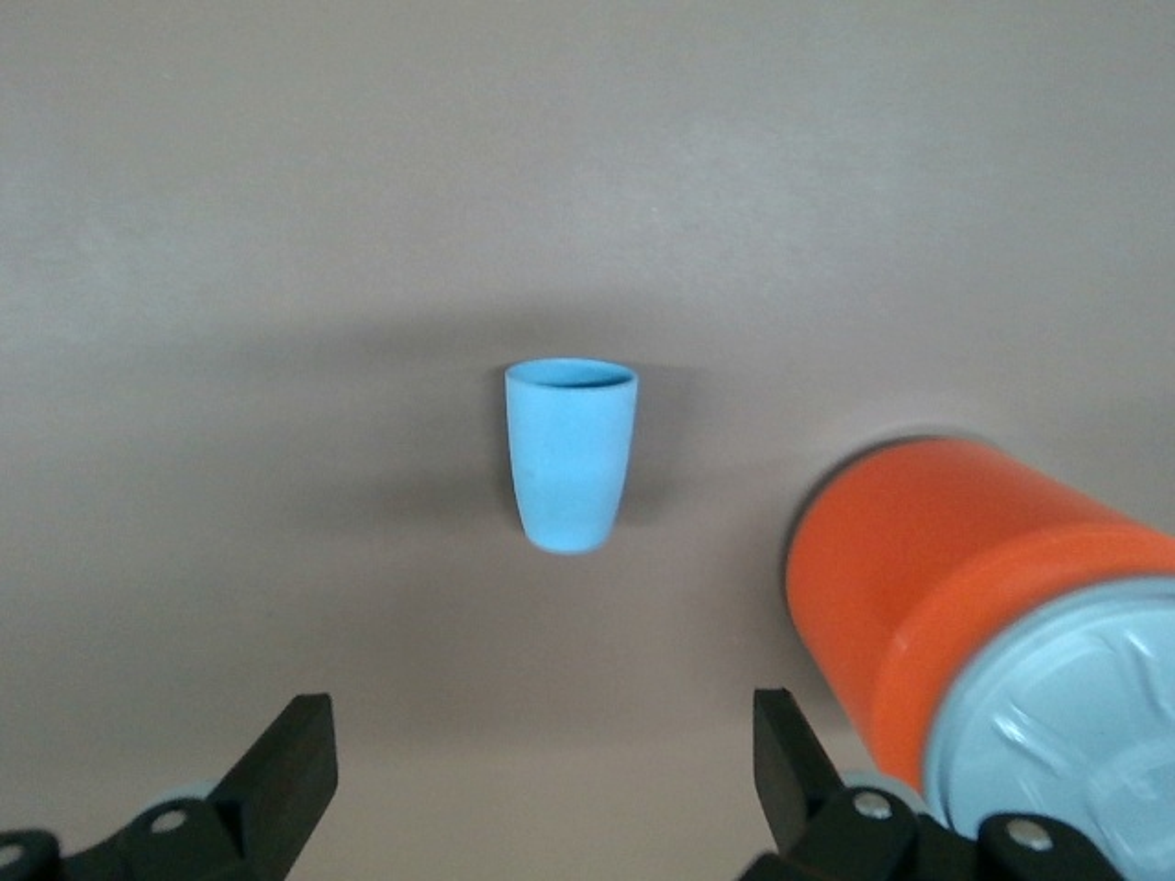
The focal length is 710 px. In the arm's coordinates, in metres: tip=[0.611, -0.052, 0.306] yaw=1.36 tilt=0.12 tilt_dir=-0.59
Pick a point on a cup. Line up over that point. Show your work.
Cup: pixel (570, 404)
Spot straight below the gripper: (586, 454)
Error right in the picture ≈ -0.008 m
Error up in the picture ≈ 0.029 m
Picture right, in the arm's axes = (cos(yaw), sin(yaw)) = (cos(1.36), sin(1.36)) = (0.209, 0.978)
Picture up, in the arm's axes = (-sin(yaw), cos(yaw)) = (-0.978, 0.209)
Move = error right × picture right + error up × picture up = -0.008 × (0.209, 0.978) + 0.029 × (-0.978, 0.209) = (-0.030, -0.002) m
New position = tip + move = (0.611, -0.052) + (-0.030, -0.002) = (0.581, -0.054) m
Distance to move = √((-0.030)² + (-0.002)²) = 0.030 m
Lined up before the move (within 0.02 m)? 0.030 ≥ 0.02, so no
